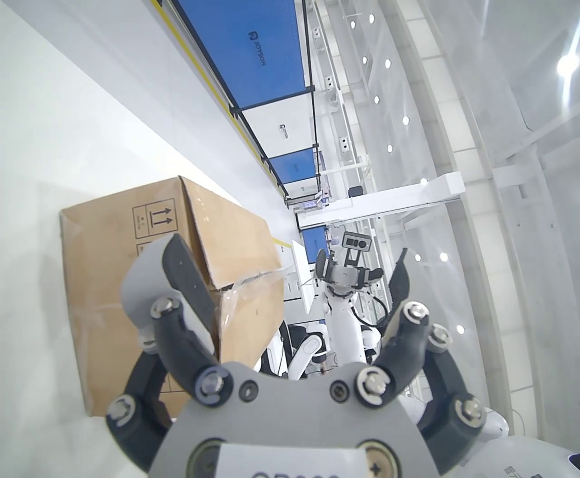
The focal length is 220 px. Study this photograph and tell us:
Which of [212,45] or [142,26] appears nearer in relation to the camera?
[142,26]

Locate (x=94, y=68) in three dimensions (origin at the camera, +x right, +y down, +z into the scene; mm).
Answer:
(-966, -818, 939)

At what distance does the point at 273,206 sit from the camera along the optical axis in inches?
180.67

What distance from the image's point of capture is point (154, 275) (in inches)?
3.03

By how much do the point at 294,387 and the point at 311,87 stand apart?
3414mm

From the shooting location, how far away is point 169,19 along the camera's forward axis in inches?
65.39

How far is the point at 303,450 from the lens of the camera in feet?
0.164

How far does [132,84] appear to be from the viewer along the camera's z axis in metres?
1.183

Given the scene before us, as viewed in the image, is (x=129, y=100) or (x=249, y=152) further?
(x=249, y=152)

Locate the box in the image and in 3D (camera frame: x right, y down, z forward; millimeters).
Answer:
(108, 254), at (-186, 15, 207)

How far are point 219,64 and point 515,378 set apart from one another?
24.152 feet

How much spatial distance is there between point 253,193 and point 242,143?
2.458 ft

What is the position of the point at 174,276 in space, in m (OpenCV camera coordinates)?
(-0.046, 0.014, 0.080)

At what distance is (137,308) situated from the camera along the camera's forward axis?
0.248ft

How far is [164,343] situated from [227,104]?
11.169 feet

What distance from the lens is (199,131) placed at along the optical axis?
1.951 m

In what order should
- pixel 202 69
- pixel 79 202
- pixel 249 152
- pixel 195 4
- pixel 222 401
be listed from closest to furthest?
pixel 222 401 < pixel 79 202 < pixel 195 4 < pixel 202 69 < pixel 249 152

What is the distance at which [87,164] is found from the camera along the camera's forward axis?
0.270m
